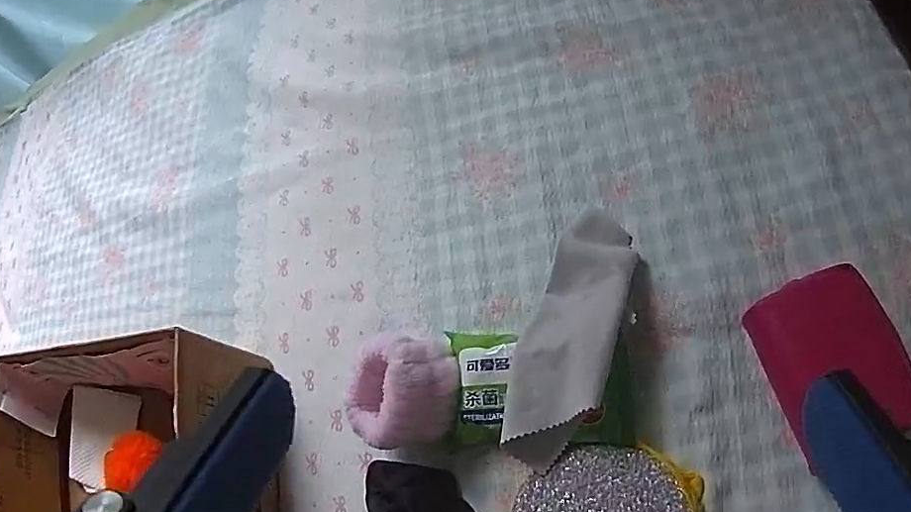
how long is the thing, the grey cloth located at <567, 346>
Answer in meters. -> 0.159 meters
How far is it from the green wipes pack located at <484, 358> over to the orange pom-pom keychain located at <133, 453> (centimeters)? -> 29.8 centimeters
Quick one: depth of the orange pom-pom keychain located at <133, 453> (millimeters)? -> 357 millimeters
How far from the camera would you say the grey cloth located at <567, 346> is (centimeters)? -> 31.8 centimeters
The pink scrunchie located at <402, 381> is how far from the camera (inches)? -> 12.6 inches
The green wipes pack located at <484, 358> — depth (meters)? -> 0.341 meters
